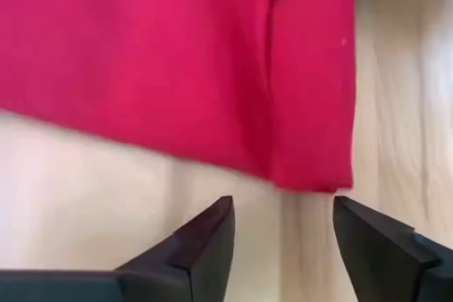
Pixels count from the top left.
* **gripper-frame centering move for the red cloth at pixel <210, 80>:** 3.2 cm to the left, 4.6 cm up
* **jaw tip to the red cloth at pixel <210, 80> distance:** 7.0 cm
